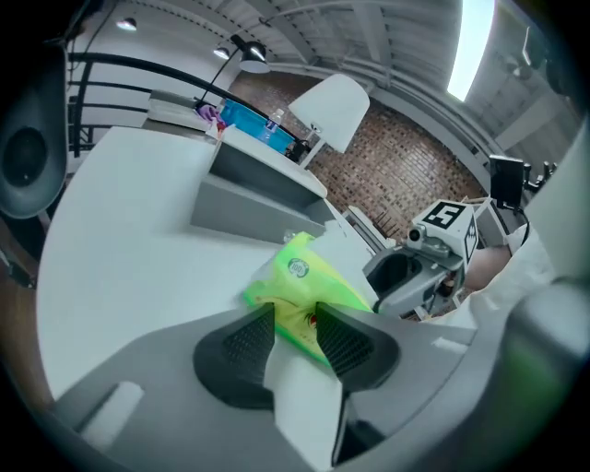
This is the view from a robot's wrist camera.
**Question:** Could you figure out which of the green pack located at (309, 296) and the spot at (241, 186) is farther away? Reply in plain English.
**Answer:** The spot at (241, 186), I'd say.

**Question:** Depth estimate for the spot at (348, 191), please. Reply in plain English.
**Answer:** Depth: 213.5 centimeters.

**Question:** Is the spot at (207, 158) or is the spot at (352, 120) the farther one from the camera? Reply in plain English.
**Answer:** The spot at (352, 120), it's more distant.

